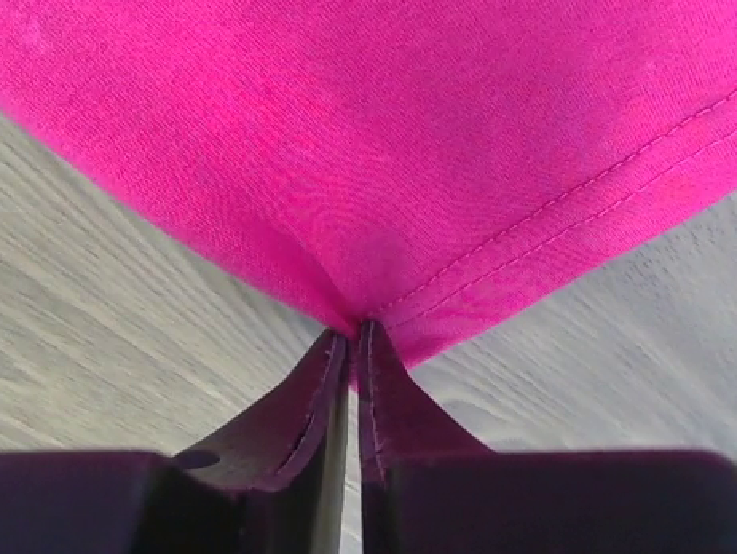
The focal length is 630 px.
Camera-to-point at (x=364, y=110) range?

approximately 116 mm

I want the depth gap: how far behind the hem at (x=565, y=222) is the point at (x=219, y=377)?

approximately 31 mm

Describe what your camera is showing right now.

My gripper's two dark fingers are at the corner of a bright pink piece of fabric with a stitched edge, above a greyish wood-grain surface.

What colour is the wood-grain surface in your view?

Greyish beige

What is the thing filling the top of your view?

It's a piece of stitched fabric, probably part of a garment.

Depth of the point at (x=144, y=439) from the viewer?

approximately 179 mm

